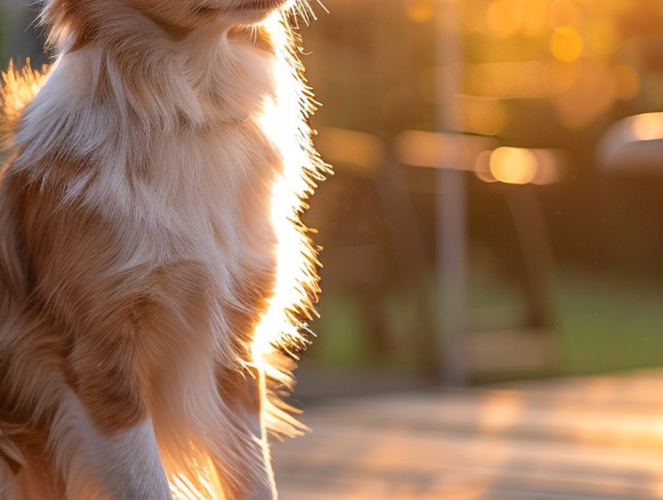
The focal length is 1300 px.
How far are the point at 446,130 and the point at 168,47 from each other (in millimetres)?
3257

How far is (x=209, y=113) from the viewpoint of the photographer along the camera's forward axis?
2117 millimetres

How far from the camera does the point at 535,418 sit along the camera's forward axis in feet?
13.5

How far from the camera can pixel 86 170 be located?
2.01 metres

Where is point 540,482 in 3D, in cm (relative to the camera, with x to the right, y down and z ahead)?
(50, 56, 321)

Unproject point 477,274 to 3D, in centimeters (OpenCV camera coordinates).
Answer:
(122, 20, 1104)

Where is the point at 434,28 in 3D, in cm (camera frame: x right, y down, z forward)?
(43, -93, 552)

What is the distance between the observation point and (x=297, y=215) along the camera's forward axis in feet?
7.83

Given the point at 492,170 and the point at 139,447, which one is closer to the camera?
the point at 139,447

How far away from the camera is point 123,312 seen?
78.2 inches

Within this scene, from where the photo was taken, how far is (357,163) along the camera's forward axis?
6.17m

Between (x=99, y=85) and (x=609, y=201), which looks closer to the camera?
(x=99, y=85)

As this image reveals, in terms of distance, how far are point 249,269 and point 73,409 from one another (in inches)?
14.3

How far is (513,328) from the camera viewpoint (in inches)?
275

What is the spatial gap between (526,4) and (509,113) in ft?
7.71

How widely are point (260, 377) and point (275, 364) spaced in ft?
0.68

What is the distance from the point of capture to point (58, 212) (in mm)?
2009

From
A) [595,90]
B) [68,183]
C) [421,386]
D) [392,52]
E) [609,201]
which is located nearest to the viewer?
[68,183]

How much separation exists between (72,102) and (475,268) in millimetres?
9200

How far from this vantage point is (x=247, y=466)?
7.12 feet

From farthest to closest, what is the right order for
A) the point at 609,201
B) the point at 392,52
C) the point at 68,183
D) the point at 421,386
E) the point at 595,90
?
the point at 609,201, the point at 595,90, the point at 392,52, the point at 421,386, the point at 68,183

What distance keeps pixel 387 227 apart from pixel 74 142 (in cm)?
445

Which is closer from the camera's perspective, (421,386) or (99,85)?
(99,85)
